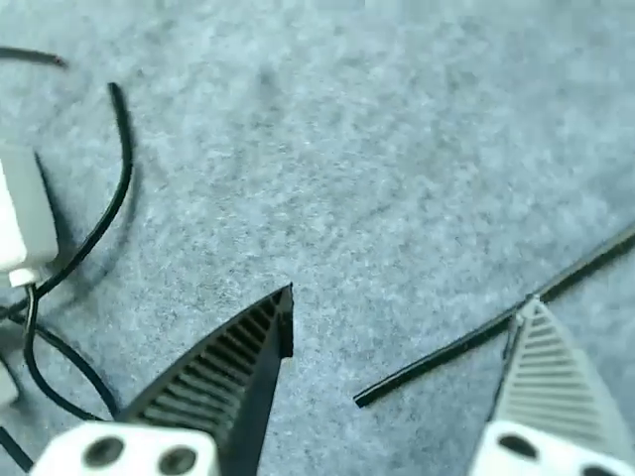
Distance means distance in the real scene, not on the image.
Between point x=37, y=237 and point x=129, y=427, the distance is 13.1 centimetres.
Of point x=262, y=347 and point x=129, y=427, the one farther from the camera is point x=262, y=347.
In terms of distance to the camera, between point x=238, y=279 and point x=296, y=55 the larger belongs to point x=238, y=279.
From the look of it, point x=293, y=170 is 16.0 centimetres from the camera.
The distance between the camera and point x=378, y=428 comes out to 18.0 centimetres.
